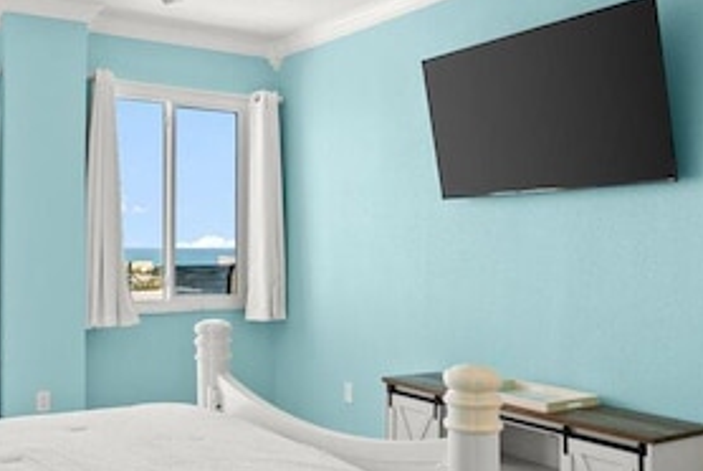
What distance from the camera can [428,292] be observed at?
15.3 feet

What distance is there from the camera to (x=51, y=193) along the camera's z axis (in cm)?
461

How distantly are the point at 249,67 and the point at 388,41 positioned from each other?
116cm

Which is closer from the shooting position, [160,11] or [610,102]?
[610,102]

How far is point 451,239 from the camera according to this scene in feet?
14.9

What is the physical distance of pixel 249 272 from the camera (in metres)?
5.63

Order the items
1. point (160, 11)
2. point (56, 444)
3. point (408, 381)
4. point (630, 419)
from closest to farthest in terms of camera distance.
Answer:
point (56, 444)
point (630, 419)
point (408, 381)
point (160, 11)

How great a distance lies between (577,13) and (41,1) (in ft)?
9.06

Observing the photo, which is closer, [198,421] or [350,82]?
[198,421]

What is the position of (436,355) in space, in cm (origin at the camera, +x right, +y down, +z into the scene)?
(43, 64, 460)

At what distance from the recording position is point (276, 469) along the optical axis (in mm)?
2424

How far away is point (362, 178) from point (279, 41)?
123cm

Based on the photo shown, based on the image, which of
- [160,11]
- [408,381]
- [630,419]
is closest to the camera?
[630,419]

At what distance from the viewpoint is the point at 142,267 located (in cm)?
536

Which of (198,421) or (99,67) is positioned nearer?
(198,421)

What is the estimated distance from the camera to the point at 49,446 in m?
2.69

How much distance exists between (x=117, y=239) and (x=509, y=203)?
2.22m

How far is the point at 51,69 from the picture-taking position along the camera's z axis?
462cm

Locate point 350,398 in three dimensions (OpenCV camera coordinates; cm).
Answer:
(-2, 98, 516)

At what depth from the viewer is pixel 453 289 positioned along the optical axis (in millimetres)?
4523

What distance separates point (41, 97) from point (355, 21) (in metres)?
1.87

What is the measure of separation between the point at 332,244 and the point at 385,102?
0.94 meters

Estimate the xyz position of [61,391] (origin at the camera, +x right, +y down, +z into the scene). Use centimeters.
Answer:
(-162, 87, 459)
